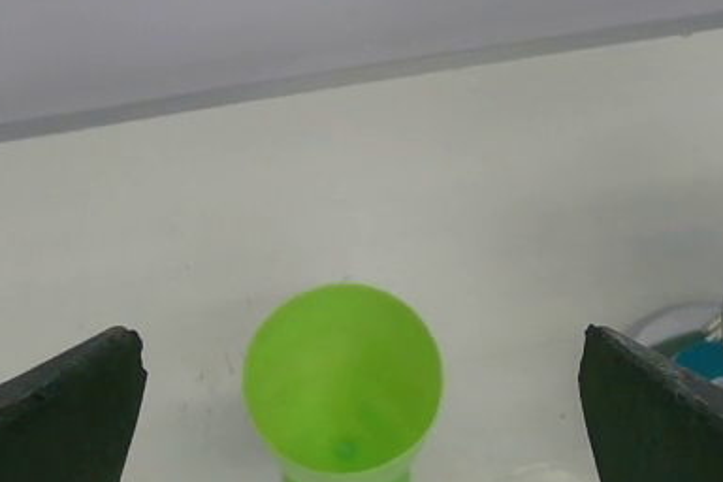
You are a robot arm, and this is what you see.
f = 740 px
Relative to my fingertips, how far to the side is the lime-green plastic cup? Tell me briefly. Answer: Around 1.1 centimetres to the left.
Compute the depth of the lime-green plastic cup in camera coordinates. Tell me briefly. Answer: Somewhere near 36.8 centimetres.
